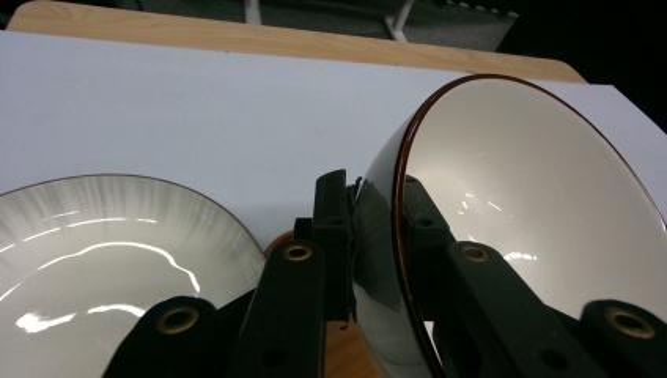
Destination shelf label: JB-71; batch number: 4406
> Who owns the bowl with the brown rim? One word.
Unknown
> Give the depth of the white bowl at (521, 207) relative to the camera. In mm, please. Roughly is fine. Digits only.
174
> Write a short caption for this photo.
A black gripper holds a tilted, brown-rimmed white bowl beside another shiny pale dish.
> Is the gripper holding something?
Yes, its jaws are gripping the side of a bowl.
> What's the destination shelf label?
The destination shelf label is JB-71.
